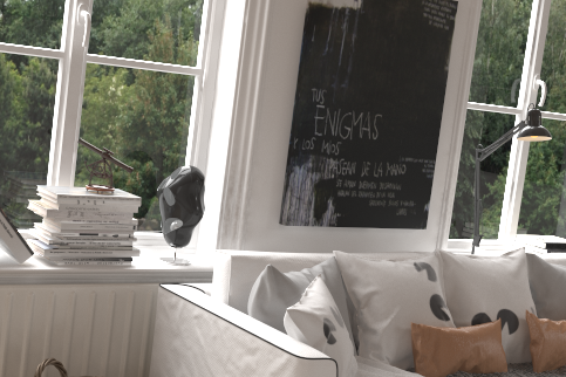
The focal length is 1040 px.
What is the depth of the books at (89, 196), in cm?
339.1
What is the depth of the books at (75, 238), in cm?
342.8
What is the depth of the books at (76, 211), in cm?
341.1
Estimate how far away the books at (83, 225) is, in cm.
342.3
